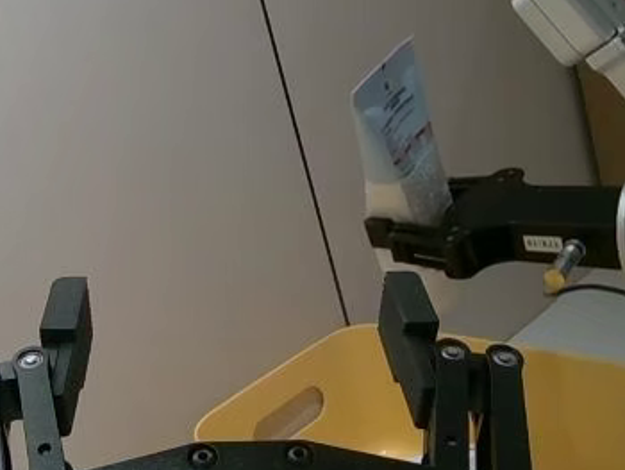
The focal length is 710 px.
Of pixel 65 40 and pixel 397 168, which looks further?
pixel 65 40

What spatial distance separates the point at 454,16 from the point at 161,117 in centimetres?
36.5

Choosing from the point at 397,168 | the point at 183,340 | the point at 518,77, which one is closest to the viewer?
the point at 397,168

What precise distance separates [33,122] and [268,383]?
28.1 centimetres

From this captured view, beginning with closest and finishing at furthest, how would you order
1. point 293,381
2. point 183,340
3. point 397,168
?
1. point 397,168
2. point 183,340
3. point 293,381

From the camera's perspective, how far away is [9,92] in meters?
0.428

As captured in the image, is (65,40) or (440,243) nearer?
(440,243)

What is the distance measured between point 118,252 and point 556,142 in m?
0.575

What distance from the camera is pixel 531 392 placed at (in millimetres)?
545

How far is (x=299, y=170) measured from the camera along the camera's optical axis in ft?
1.971

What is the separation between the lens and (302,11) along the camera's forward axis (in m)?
0.594

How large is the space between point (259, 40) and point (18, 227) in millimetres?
249

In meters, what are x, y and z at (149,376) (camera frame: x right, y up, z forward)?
(-0.119, -0.103, 0.512)

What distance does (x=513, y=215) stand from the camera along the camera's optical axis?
0.403 metres

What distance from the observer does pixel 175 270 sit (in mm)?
523

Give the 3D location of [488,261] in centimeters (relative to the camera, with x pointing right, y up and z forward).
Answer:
(9.7, -1.4, 41.4)

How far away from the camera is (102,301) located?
482 mm

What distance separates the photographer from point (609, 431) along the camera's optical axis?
0.513m

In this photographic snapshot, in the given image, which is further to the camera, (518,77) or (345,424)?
(518,77)

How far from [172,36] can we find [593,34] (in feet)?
0.988

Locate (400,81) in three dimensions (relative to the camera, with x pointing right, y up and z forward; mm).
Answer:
(50, 89, 409)

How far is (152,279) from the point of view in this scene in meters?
0.510

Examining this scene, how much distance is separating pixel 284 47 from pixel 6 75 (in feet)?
0.789
